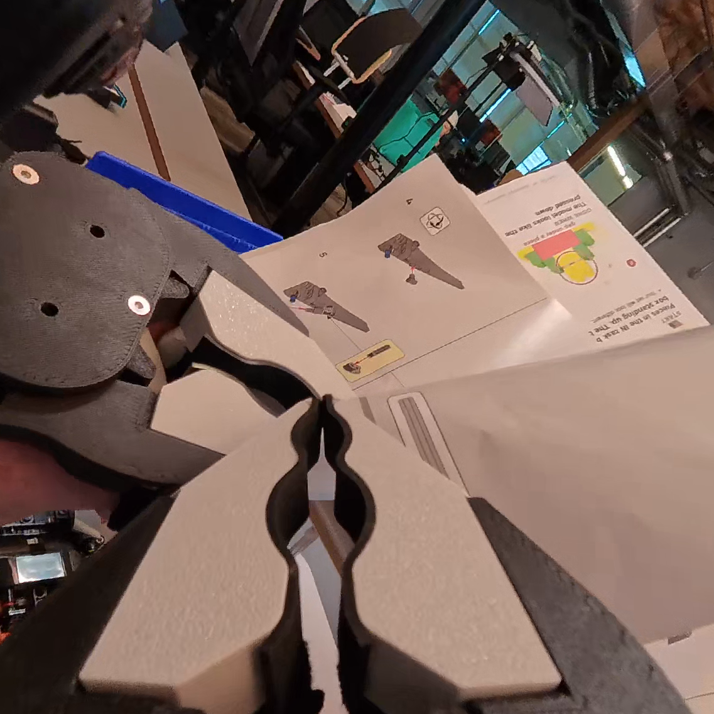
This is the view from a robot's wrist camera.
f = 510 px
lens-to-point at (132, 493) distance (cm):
13
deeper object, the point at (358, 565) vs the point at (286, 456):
point at (286, 456)
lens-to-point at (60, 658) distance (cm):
6
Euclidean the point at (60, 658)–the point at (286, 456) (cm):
5
